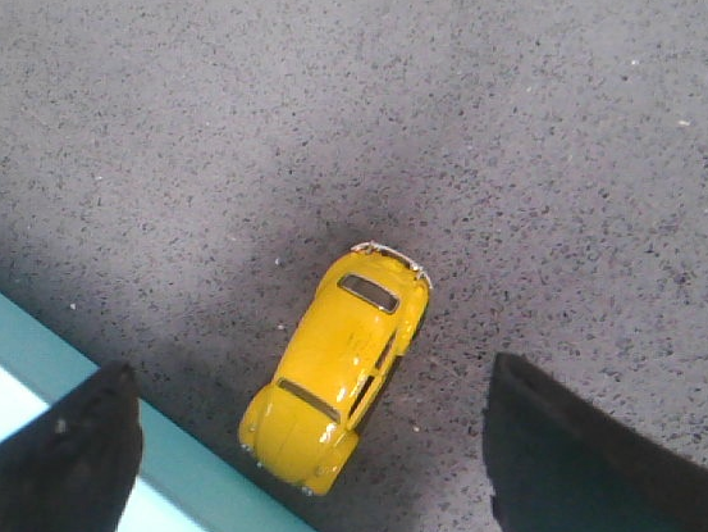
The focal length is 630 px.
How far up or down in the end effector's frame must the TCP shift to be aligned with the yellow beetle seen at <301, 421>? Down 80 millimetres
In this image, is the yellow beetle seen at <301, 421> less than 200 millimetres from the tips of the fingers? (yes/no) Yes
